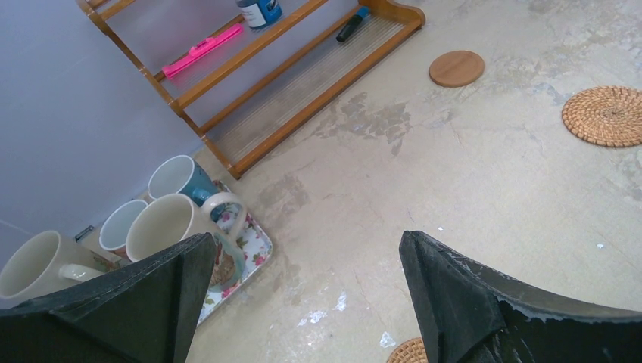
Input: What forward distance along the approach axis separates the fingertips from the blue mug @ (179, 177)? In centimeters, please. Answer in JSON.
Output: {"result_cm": 26.2}
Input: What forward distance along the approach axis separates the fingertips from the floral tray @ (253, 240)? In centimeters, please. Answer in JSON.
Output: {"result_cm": 19.1}
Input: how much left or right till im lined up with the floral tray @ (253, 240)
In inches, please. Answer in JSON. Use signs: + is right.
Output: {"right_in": -4.0}
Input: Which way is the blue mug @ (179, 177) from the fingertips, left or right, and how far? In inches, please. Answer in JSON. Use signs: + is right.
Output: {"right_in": -8.5}
